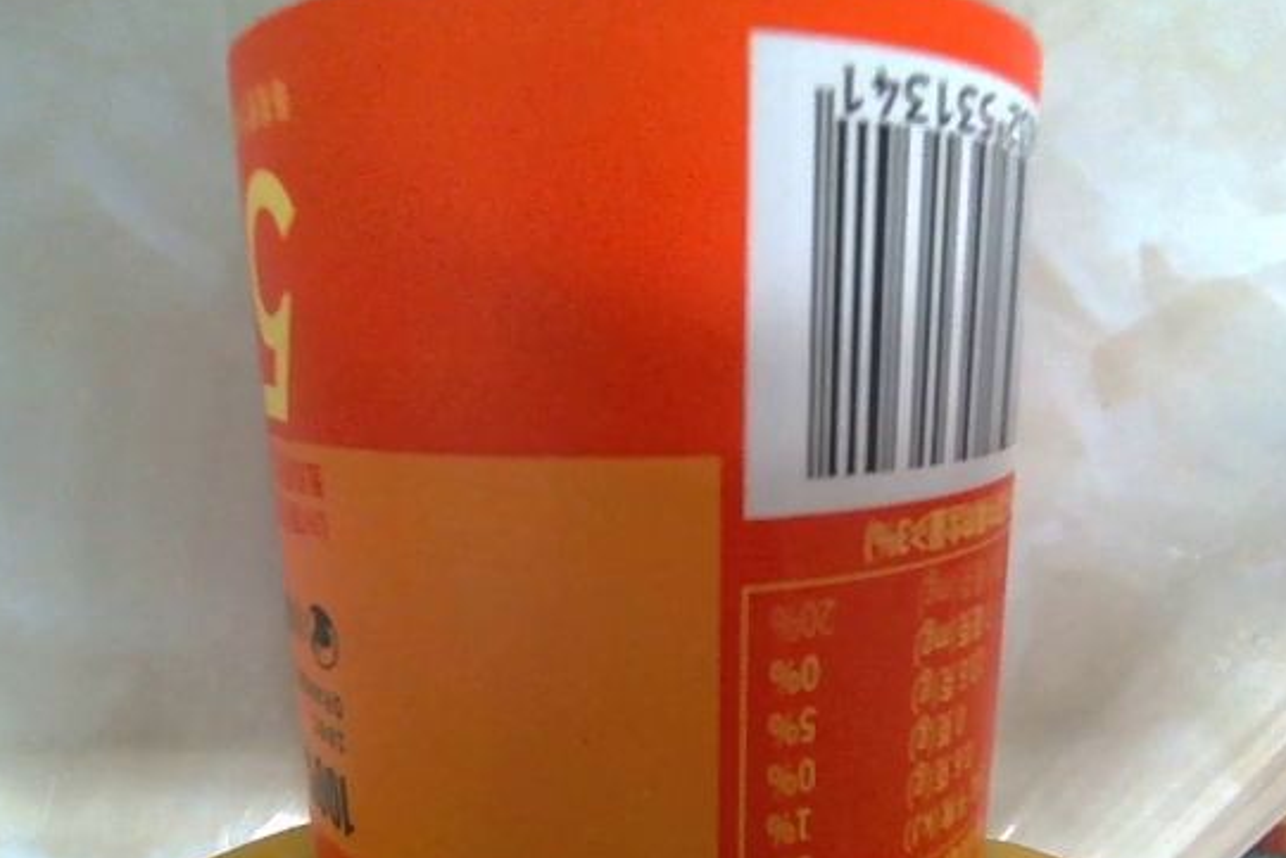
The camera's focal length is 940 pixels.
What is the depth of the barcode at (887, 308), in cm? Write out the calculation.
True span ≈ 2.5 cm
Edges: (882, 501), (894, 50)
Apparent span = sqrt((894 - 882)^2 + (501 - 50)^2) = 451 px
Distance from the camera = focal length * true span / apparent span = 940 * 2.5 / 451 = 5.2 cm
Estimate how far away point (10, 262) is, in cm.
9.9
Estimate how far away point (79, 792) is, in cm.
11.1
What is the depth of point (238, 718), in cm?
11.1
